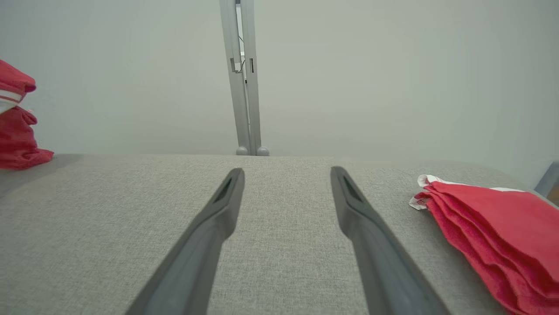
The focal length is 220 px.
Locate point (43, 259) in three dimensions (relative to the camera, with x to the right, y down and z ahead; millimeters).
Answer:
(-230, 100, 197)

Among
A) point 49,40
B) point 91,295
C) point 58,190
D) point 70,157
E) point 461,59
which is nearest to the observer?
point 91,295

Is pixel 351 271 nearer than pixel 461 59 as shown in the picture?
Yes

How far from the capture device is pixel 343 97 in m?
0.595

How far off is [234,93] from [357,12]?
0.370m

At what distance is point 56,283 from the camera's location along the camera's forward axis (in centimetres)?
17.8

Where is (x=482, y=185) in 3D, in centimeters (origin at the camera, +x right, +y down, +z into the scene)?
(30.8, 4.3, 31.1)

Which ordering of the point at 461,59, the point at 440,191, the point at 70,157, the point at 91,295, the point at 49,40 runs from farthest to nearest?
the point at 49,40, the point at 461,59, the point at 70,157, the point at 440,191, the point at 91,295

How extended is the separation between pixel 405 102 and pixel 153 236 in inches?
25.50

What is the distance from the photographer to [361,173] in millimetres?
332

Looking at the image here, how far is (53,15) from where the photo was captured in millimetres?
547

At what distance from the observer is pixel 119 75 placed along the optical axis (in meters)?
0.620

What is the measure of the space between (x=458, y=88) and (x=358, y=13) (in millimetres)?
335

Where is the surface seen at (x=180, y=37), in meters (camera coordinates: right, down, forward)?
(-0.256, -0.314, 0.556)

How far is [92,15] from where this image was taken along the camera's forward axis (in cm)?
54.3

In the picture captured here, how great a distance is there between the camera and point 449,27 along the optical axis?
1.607 ft

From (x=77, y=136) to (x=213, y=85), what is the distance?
22.10 inches

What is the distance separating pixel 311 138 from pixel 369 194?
1.302 ft

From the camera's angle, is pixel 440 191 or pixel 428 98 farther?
pixel 428 98

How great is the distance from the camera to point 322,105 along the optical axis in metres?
0.612

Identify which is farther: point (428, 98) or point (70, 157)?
point (428, 98)

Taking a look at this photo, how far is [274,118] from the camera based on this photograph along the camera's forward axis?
2.115ft

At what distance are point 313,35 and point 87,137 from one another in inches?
32.46
